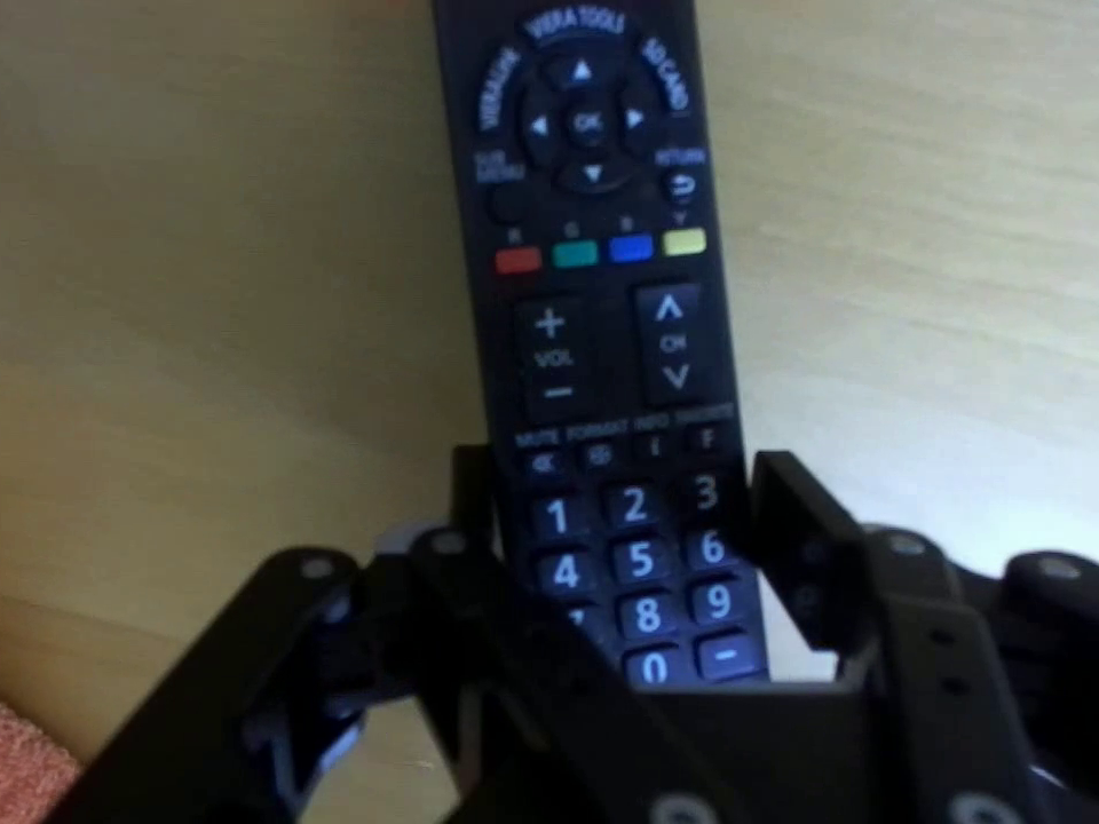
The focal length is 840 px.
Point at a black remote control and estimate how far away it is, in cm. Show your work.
Pixel: (574, 78)
Edge pixels: (481, 355), (728, 324)
Size in pixels = √((728 − 481)² + (355 − 324)²) = 249 px
Real size ≈ 4.6 cm
Depth = focal length × real size / size in pixels = 840 × 4.6 / 249 = 15.5 cm
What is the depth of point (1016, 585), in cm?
11.6
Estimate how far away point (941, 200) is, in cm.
18.9
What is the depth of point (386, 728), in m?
0.210
